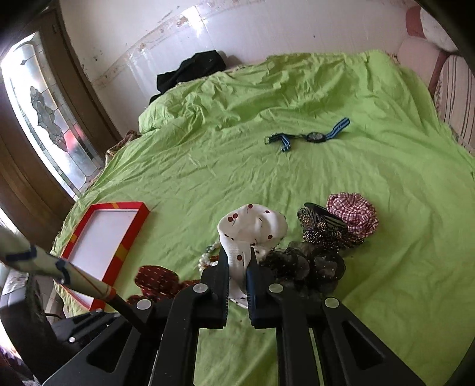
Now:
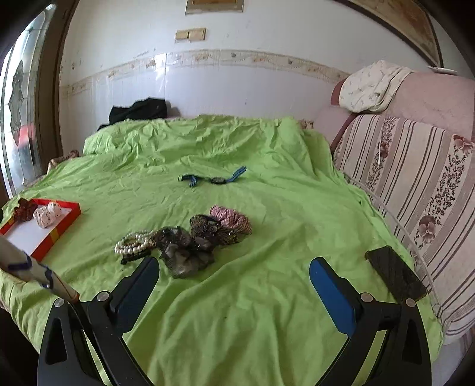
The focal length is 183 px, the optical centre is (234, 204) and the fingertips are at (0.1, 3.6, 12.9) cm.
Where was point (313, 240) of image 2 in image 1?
[440, 239]
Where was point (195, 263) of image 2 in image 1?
[316, 299]
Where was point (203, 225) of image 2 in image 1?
[320, 228]
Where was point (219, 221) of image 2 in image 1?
[345, 223]
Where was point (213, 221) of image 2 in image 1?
[335, 222]
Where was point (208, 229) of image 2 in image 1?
[328, 236]
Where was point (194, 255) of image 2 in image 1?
[314, 288]
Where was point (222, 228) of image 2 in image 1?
[346, 234]
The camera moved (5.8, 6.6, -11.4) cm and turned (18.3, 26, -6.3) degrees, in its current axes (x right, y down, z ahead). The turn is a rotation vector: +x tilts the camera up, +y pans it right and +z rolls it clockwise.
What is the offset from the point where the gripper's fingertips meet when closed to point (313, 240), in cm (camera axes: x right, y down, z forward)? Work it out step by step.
Same point in image 1: (440, 239)
Lens distortion: too large to triangulate
Depth: about 33.7 cm
Right of the camera: about 16.0 cm
Down from the camera: about 7.2 cm
From the fingertips = (right, down, depth) - fingertips = (16.0, 7.2, 33.7) - (0.1, 3.6, 12.9) = (15.9, 3.6, 20.8) cm
Between the fingers? no
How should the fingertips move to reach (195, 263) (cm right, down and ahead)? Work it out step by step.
Same point in image 1: (316, 299)
Lens distortion: too large to triangulate
Depth: about 25.1 cm
Right of the camera: about -5.6 cm
Down from the camera: about 8.4 cm
From the fingertips = (right, down, depth) - fingertips = (-5.6, 8.4, 25.1) - (0.1, 3.6, 12.9) = (-5.7, 4.8, 12.2) cm
Between the fingers? no
